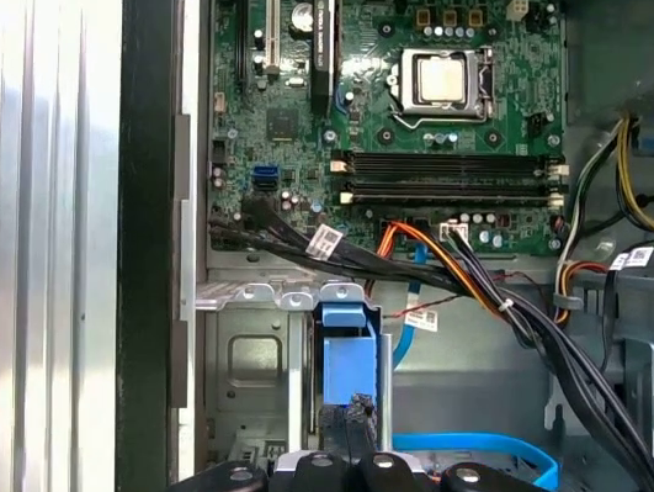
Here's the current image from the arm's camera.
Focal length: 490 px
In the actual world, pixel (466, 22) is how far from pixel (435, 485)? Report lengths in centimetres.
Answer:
32.0
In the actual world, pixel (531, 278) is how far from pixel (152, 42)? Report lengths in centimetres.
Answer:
29.1
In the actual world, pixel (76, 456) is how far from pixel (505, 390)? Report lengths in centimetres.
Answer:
31.1
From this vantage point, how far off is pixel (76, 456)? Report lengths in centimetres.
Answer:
34.0
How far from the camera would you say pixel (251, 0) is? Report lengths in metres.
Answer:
0.328
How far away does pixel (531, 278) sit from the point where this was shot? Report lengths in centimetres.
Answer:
35.1
